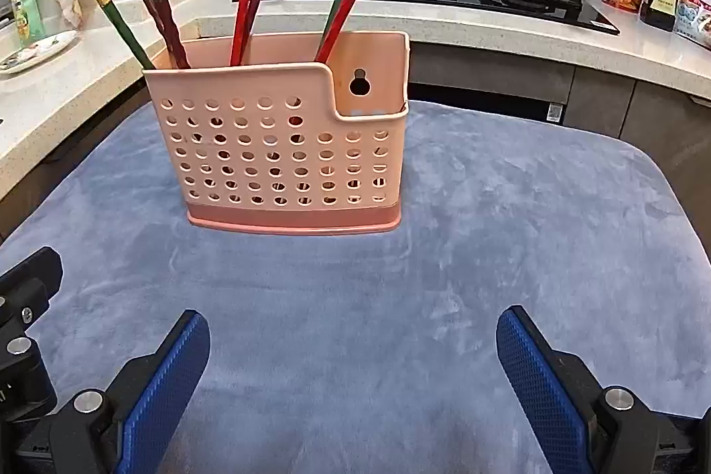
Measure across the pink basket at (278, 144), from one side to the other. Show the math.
Actual size ≈ 15.8 cm
Edges: (276, 33), (280, 232)
Apparent size = √((280 - 276)² + (232 - 33)²) = 199 px
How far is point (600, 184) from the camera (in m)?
0.38
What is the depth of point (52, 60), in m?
0.61
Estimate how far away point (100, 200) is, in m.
0.37
